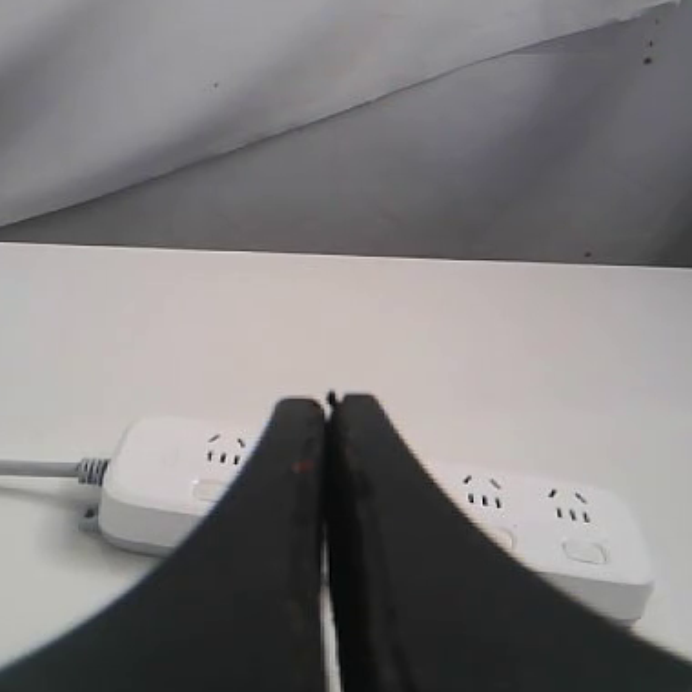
(1) What's the approach-axis offset to the power strip near column 558, row 541 from the fingertips? Roughly is fine.
Solution: That'd be 9in.
(2) lateral delta fingertips to the power strip near column 558, row 541
Roughly is fine.
Solution: Roughly 4in to the right for the power strip near column 558, row 541.
